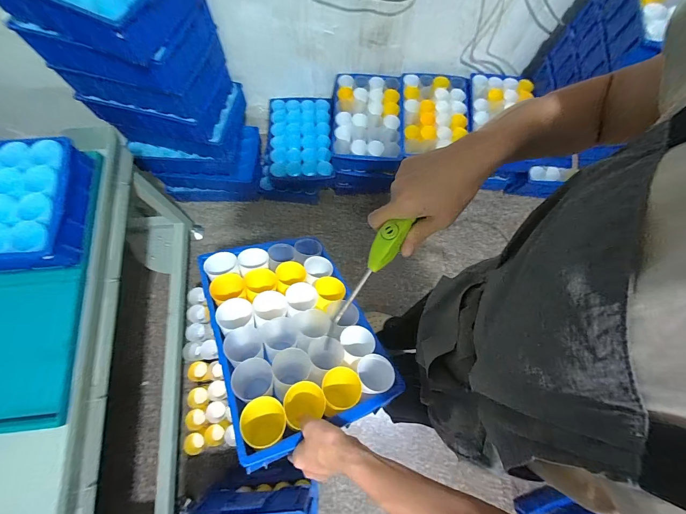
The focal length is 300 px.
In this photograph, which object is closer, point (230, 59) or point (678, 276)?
point (678, 276)

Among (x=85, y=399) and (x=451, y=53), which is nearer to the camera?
(x=85, y=399)

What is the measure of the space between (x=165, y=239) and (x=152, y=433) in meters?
0.736

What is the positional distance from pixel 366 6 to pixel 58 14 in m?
0.829

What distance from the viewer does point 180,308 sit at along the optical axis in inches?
45.62

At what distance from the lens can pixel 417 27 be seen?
1.096 meters

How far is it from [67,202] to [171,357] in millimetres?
684

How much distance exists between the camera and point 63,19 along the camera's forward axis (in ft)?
2.162

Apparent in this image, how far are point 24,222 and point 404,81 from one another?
4.127ft

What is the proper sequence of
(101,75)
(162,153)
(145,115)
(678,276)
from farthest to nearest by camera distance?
(162,153) > (145,115) > (101,75) > (678,276)

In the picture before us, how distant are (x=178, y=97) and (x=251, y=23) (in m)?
0.421

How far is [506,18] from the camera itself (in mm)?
1087

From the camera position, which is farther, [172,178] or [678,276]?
[172,178]

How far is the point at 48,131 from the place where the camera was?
1309 millimetres

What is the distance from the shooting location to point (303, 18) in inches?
40.56

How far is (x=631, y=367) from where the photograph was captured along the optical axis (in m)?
0.156

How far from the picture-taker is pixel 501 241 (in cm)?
140.3

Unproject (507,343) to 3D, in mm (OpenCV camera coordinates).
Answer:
(132, 69, 244)

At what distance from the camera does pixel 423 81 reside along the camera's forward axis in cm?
121.6

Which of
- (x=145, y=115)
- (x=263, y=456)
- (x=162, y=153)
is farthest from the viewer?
(x=162, y=153)

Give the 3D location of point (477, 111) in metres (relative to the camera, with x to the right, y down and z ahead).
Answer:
(0.531, -0.573, 1.191)

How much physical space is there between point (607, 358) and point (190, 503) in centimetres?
135.6

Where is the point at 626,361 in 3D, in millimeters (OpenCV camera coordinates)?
(148, 54, 158)
